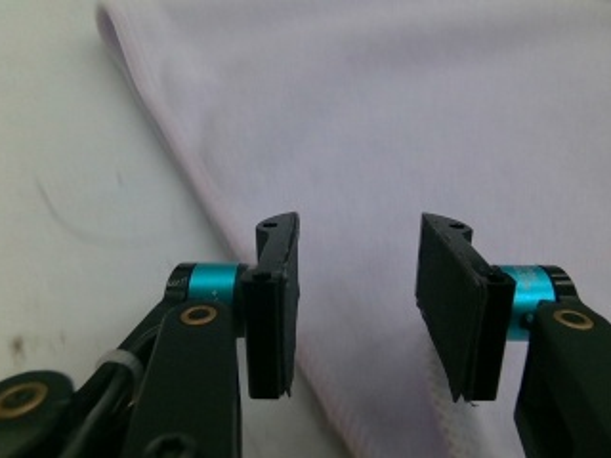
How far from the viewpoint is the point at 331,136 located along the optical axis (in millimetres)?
174

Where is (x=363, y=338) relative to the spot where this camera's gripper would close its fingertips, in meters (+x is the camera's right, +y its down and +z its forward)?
(0.004, 0.026, 0.011)

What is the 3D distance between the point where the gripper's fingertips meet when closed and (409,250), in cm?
3.7

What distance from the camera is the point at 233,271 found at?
81 mm

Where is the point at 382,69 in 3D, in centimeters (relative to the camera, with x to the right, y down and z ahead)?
(3.9, -8.1, 20.8)

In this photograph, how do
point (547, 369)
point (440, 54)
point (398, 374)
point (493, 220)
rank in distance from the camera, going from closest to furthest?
point (547, 369), point (398, 374), point (493, 220), point (440, 54)

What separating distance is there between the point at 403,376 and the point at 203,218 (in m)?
0.08

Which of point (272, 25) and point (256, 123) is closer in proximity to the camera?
point (256, 123)

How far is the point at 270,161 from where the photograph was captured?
0.16m

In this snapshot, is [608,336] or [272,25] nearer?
[608,336]

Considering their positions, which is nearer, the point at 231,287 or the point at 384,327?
the point at 231,287

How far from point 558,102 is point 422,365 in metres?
0.20

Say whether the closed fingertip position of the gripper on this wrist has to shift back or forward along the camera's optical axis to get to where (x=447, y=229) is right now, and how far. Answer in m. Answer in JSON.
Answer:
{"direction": "back", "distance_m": 0.022}

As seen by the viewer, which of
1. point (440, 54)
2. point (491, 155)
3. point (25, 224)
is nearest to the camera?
point (25, 224)

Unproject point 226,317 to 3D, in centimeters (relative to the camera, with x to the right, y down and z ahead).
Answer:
(-1.3, 1.5, 6.9)

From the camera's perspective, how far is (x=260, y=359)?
0.245 feet

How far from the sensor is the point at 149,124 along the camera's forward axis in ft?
0.53

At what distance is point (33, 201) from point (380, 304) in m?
0.11

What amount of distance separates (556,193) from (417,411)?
137 mm

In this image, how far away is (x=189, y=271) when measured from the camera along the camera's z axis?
8.2 centimetres

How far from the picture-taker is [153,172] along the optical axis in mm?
147

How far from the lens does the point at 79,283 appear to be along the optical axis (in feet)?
0.39

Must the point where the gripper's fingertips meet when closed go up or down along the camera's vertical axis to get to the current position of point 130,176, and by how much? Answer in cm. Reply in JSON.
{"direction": "up", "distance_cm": 2.6}

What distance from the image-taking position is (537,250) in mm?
160

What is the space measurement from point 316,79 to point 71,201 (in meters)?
0.12

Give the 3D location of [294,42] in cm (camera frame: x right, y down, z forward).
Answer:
(-0.5, -9.0, 20.1)
